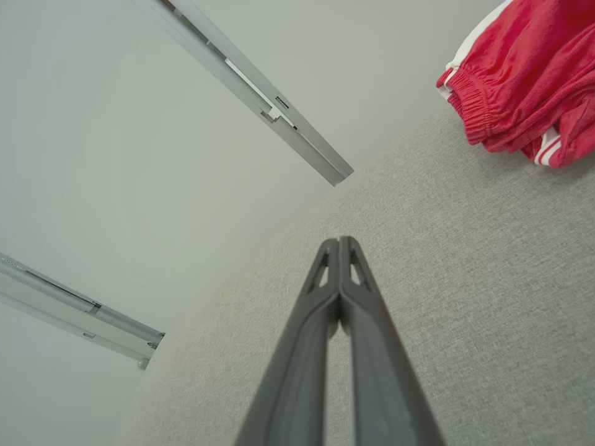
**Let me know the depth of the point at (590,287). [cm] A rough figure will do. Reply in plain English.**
Maybe 15 cm.

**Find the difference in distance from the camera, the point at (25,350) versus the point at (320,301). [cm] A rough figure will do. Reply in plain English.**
Just about 96 cm.

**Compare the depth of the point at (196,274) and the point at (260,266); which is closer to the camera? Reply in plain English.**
That would be the point at (260,266).

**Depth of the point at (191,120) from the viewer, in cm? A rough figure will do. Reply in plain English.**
Close to 76 cm.

